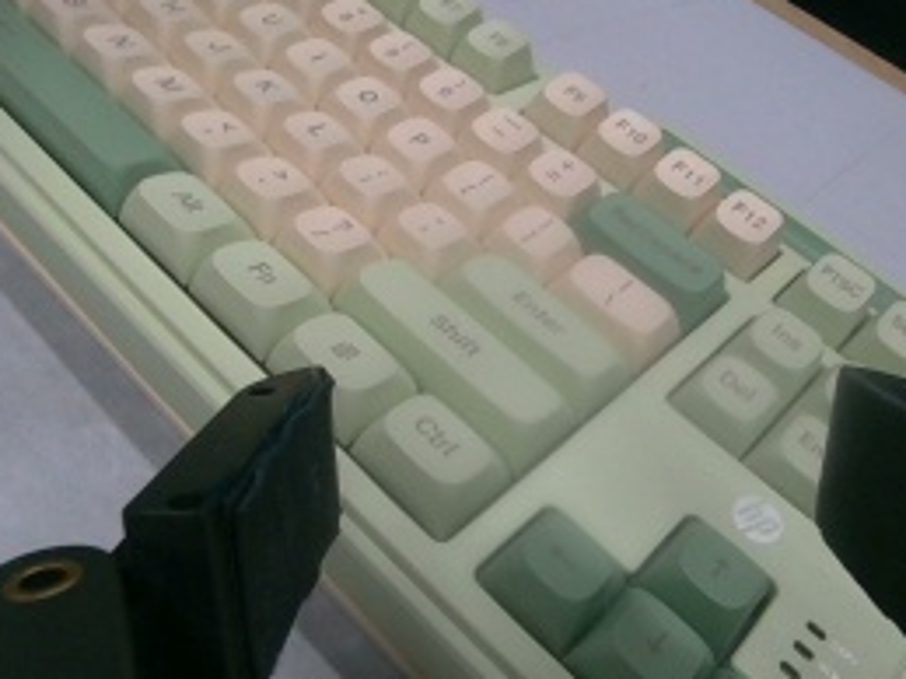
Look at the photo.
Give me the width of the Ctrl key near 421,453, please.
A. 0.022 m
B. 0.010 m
A
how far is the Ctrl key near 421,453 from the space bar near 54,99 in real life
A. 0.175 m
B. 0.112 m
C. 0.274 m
B
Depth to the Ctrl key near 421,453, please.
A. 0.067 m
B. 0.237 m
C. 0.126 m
C
